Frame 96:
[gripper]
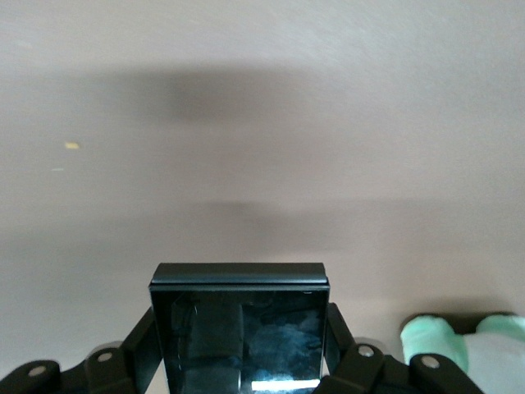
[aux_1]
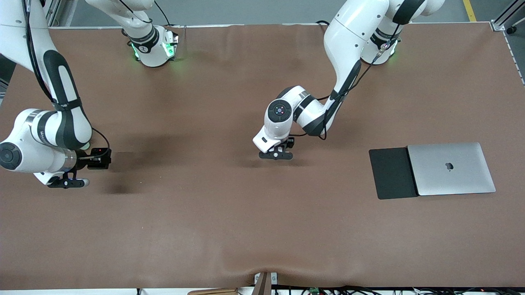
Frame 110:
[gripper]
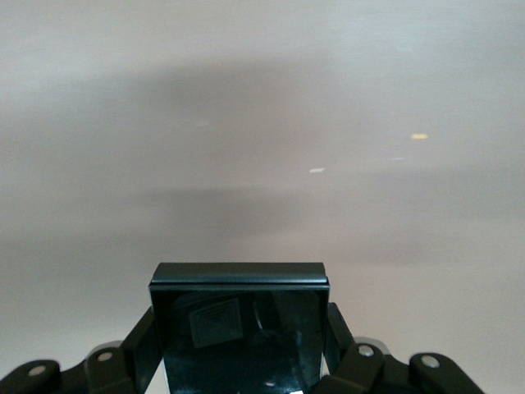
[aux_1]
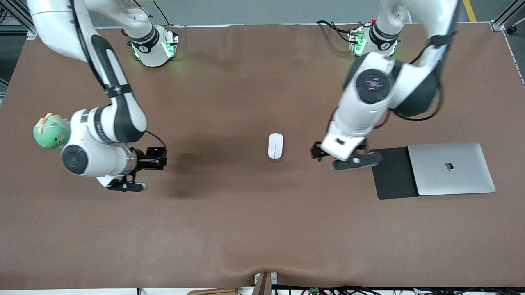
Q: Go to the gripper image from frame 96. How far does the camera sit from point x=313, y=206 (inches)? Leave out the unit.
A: 9.2
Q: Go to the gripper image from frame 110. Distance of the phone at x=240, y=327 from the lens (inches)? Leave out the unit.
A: 5.3
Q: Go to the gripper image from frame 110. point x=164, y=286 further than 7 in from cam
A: No
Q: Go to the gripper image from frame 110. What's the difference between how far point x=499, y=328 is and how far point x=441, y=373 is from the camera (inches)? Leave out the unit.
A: 8.6
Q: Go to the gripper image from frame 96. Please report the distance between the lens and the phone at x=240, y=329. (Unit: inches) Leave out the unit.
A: 5.3
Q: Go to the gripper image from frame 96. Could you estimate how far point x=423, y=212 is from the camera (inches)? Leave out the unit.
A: 9.2
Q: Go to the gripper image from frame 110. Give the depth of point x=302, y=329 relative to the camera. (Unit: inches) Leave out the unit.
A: 5.4
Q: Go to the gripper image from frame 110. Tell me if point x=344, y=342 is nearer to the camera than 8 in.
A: Yes
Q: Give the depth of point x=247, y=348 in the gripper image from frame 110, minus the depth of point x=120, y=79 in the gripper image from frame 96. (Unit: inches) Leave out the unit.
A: -2.4
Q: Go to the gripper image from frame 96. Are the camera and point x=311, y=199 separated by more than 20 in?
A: No
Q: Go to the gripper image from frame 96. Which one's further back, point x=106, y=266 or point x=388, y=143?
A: point x=106, y=266
